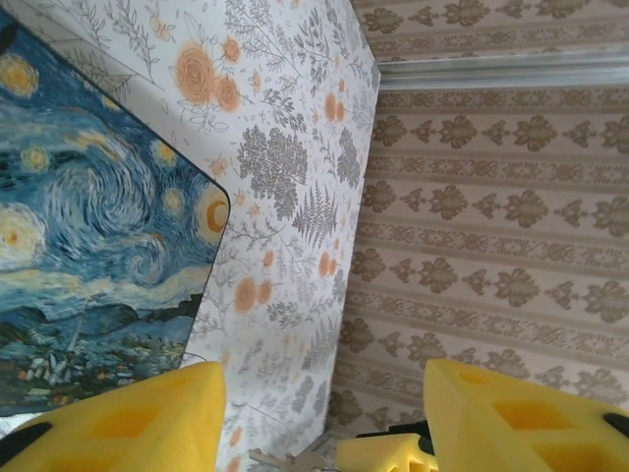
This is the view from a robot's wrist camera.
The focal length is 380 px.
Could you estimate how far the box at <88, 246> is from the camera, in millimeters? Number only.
159

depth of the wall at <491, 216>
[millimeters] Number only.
698

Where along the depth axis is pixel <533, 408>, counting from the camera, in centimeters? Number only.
7.0

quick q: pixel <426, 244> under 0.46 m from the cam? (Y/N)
N

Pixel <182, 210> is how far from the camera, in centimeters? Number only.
20.6

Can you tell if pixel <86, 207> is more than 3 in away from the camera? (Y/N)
Y

